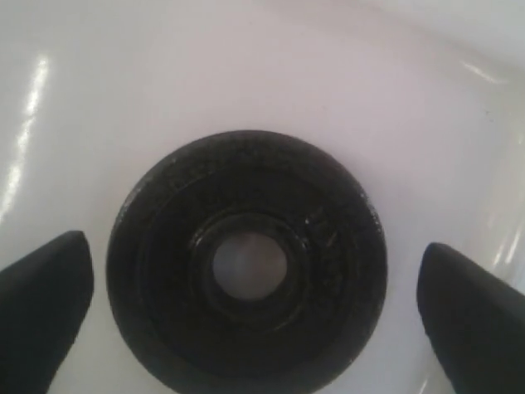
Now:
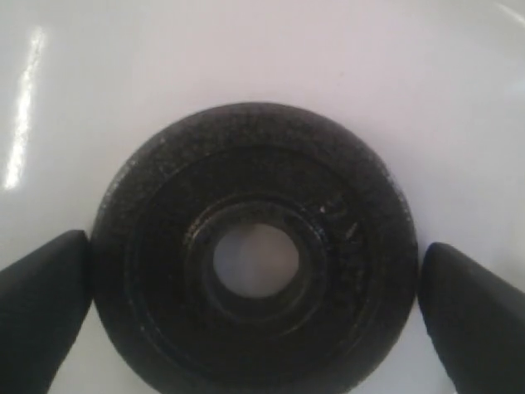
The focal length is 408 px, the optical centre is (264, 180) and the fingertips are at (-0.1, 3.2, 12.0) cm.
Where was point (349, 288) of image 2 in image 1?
[329, 289]
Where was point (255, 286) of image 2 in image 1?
[248, 290]
